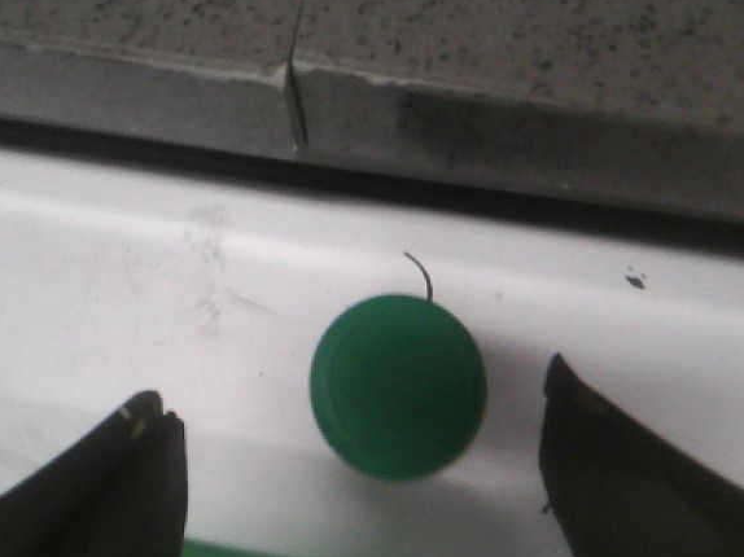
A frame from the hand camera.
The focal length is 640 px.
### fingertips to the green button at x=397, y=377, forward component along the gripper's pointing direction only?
2.1 cm

